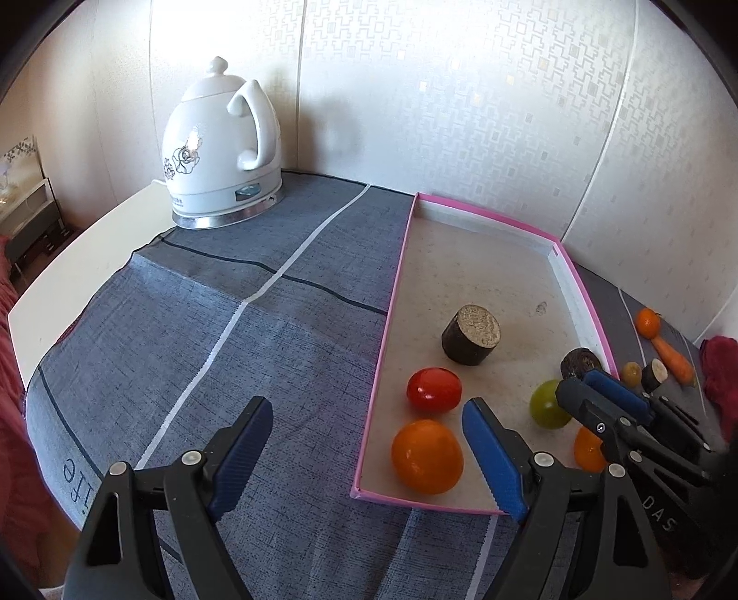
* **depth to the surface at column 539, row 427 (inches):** 6.1
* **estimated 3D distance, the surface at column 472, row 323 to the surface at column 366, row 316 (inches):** 3.0
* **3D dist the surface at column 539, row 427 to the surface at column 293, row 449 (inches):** 6.2
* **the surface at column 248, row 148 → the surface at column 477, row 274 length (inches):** 10.1
